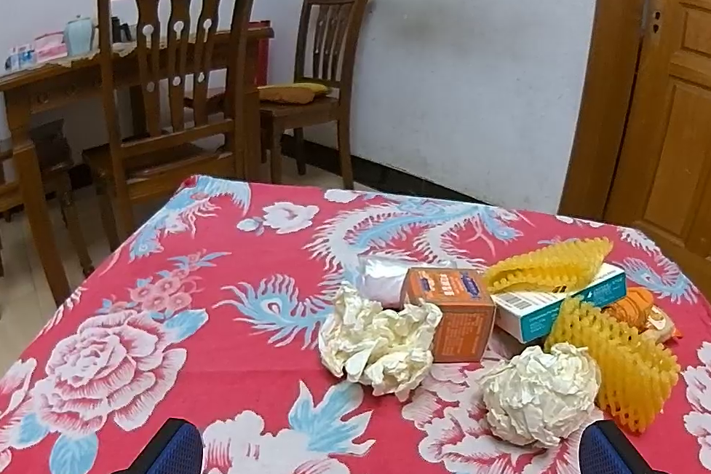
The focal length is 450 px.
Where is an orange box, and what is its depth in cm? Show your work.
Position in the image: (463, 298)
Endpoints: (448, 269), (448, 362)
Apparent span = 362 - 269 = 93 px
True span ≈ 5.9 cm
Depth = focal length * true span / apparent span = 450 * 5.9 / 93 = 28.5 cm
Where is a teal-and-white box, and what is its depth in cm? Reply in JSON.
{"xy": [527, 315], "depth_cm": 26.3}
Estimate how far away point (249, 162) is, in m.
1.348
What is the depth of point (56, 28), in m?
1.427
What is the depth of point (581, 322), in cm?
24.3
